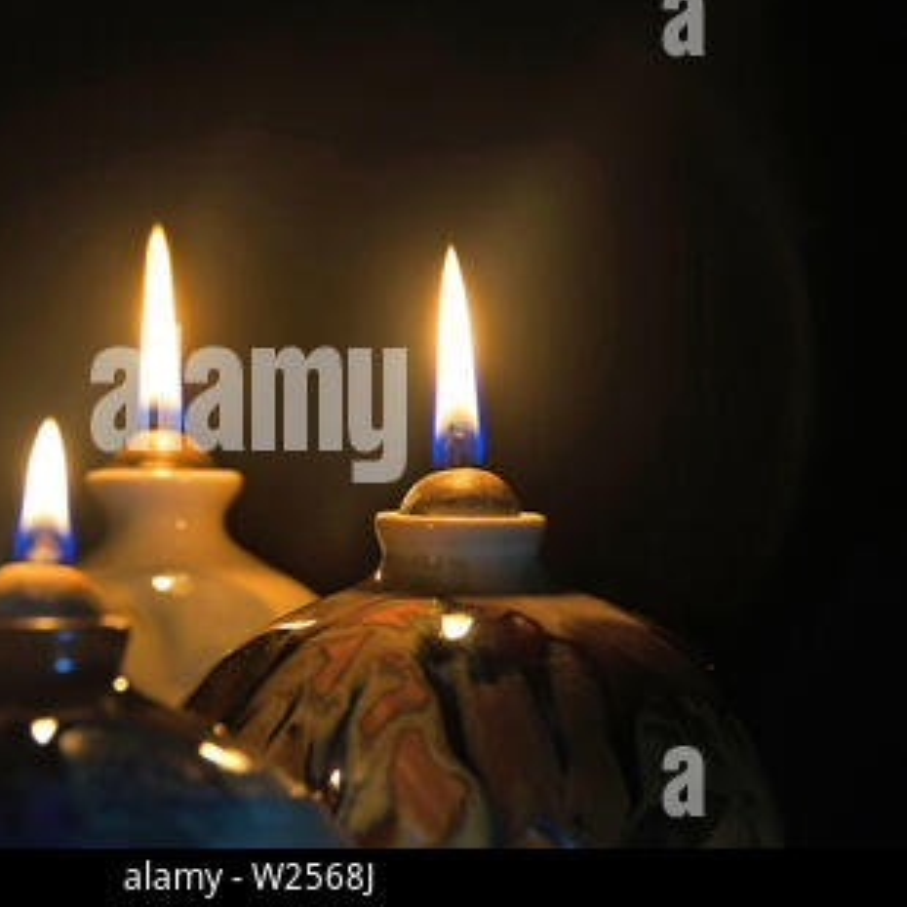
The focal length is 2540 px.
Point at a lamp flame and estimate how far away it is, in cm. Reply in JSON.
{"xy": [454, 375], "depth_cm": 39.6}
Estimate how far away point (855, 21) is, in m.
0.469
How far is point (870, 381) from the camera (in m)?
0.474
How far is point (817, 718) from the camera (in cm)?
47.4
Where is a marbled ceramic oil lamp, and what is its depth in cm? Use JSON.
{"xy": [484, 683], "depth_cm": 34.6}
